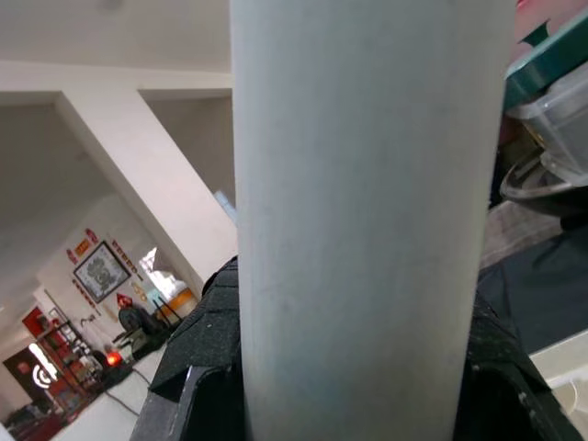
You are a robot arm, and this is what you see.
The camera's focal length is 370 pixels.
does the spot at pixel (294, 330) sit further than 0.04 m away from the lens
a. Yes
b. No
a
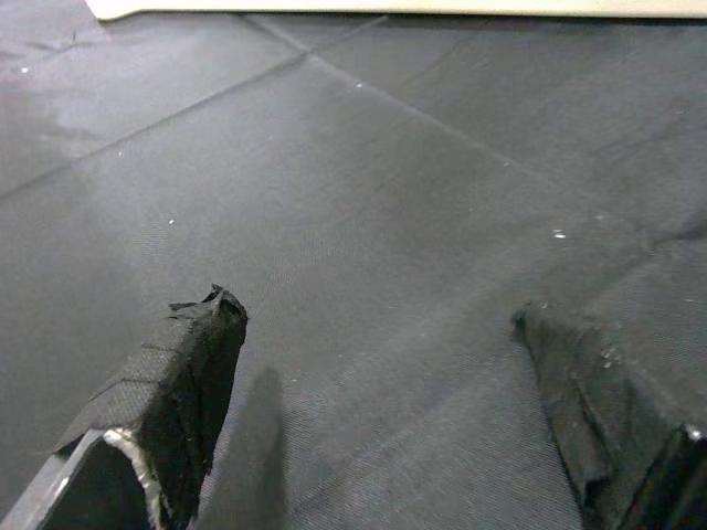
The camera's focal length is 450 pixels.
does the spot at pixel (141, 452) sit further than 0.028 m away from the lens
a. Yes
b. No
a
